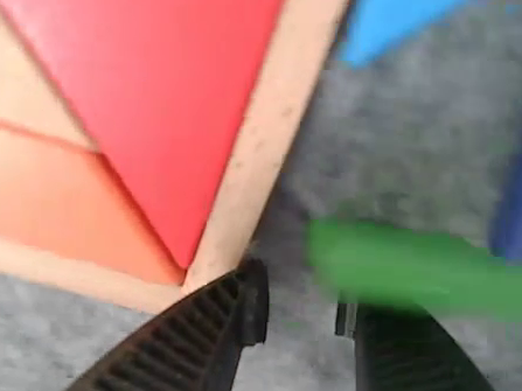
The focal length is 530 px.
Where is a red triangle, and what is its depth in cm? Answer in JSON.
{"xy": [145, 11], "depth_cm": 9.7}
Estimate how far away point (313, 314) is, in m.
0.13
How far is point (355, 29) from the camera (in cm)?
9.6
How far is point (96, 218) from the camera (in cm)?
11.8
